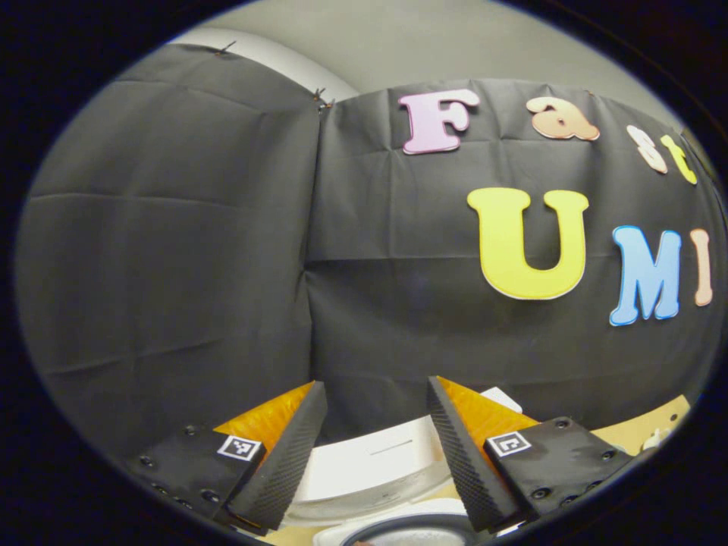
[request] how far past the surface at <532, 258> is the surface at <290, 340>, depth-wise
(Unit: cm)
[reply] 24.4
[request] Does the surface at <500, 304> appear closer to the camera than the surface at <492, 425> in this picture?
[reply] No.
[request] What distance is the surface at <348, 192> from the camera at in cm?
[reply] 84.7
